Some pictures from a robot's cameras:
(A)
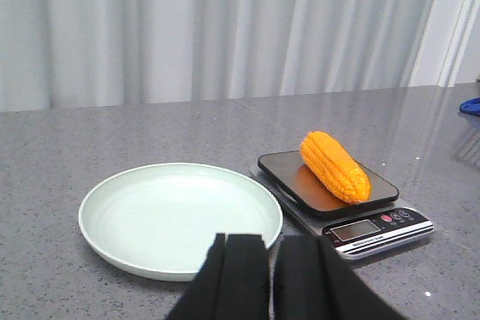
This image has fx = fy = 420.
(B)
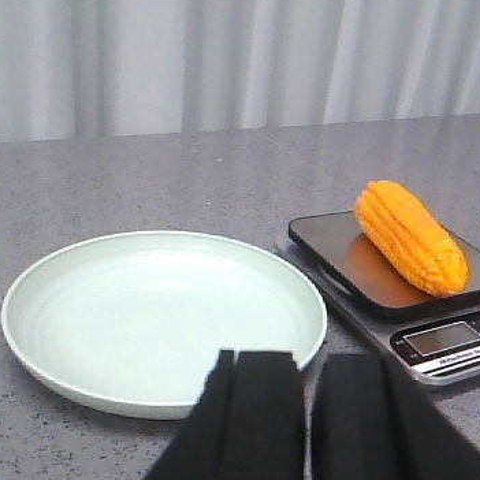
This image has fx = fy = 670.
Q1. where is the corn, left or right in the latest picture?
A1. right

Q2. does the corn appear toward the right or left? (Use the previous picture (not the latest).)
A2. right

